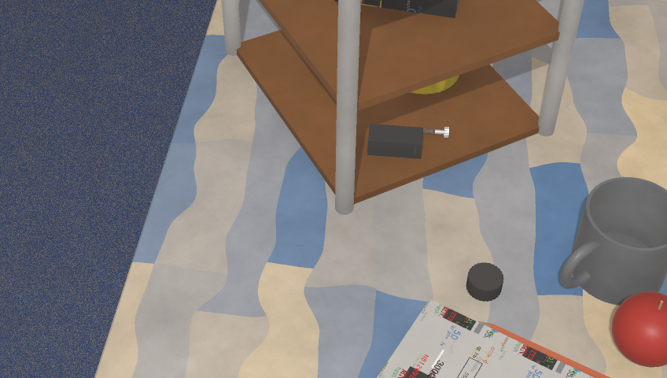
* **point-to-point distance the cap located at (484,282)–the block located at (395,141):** 19.2 cm
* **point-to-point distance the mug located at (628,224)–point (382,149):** 26.2 cm
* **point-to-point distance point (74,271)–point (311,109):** 89.8 cm
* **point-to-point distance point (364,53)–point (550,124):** 24.3 cm
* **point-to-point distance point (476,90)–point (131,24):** 138.1 cm
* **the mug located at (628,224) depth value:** 102.4 cm
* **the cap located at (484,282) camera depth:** 97.7 cm
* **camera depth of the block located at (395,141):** 108.5 cm
